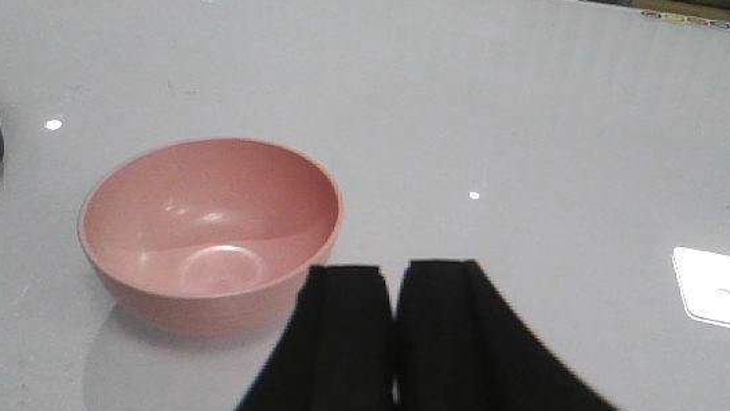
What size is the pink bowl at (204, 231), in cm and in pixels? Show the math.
Real size ≈ 13.0 cm
Opposite edges: (79, 236), (336, 236)
Apparent size = 336 - 79 = 257 px
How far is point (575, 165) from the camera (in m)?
0.53
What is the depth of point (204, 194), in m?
0.40
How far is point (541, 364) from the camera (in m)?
0.08
